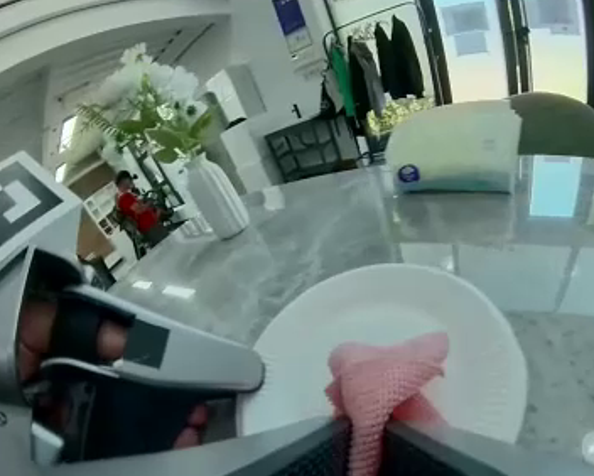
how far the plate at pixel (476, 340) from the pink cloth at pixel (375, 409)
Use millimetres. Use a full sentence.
The distance of the plate at pixel (476, 340) from the pink cloth at pixel (375, 409) is about 68 millimetres.

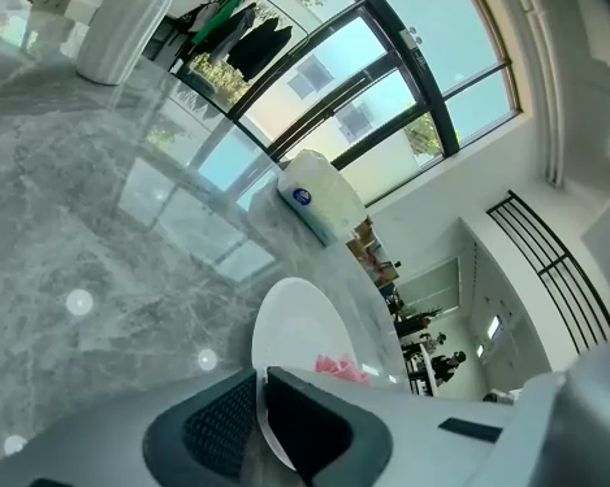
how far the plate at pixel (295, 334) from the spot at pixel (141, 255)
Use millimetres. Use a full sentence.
The distance of the plate at pixel (295, 334) from the spot at pixel (141, 255) is about 118 millimetres.

